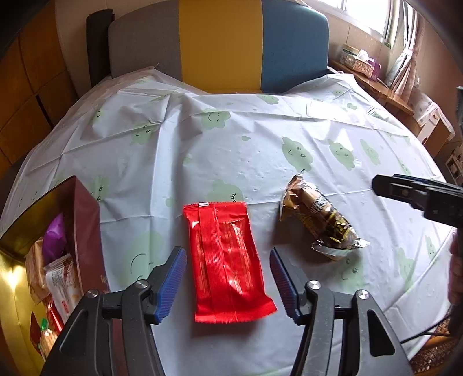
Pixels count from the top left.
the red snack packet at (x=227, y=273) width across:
2.1 inches
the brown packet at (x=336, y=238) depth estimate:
5.2 inches
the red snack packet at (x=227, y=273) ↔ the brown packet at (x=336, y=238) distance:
3.9 inches
